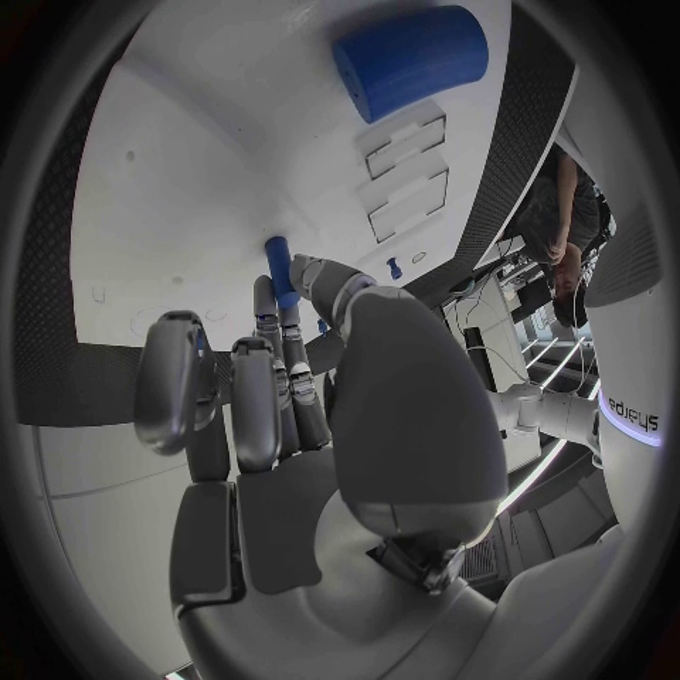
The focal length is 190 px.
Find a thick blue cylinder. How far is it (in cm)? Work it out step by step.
Position in the image: (286, 296)
Edges: (273, 237), (289, 306)
Size in pixels = sqrt((289 - 273)^2 + (306 - 237)^2) = 71 px
Actual size ≈ 4.4 cm
Distance = focal length * actual size / size in pixels = 190 * 4.4 / 71 = 11.8 cm
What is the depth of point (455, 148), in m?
0.105
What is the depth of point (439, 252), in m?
0.269
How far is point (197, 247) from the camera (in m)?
0.106
